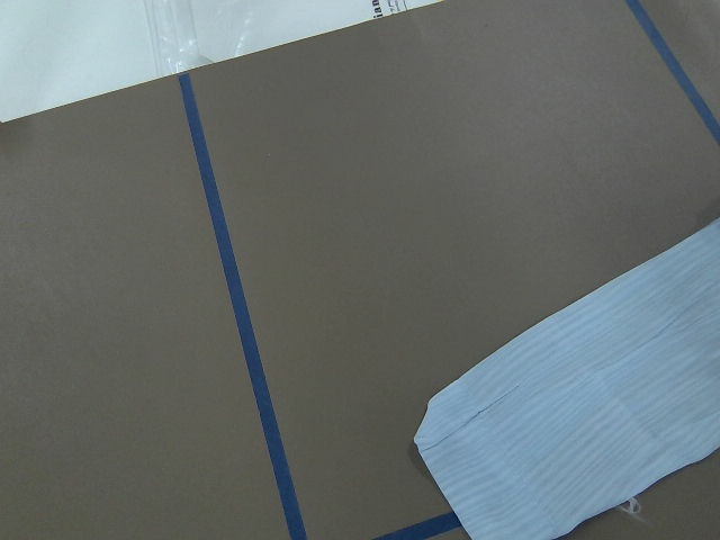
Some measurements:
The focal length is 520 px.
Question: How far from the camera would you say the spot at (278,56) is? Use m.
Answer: 0.455

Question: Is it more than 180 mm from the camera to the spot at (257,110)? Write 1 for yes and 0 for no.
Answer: 1

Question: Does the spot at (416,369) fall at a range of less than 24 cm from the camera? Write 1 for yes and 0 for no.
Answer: 0

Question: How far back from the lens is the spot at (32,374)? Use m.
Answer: 0.370

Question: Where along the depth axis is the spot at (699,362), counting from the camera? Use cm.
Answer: 35.6

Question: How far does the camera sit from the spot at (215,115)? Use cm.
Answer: 43.8

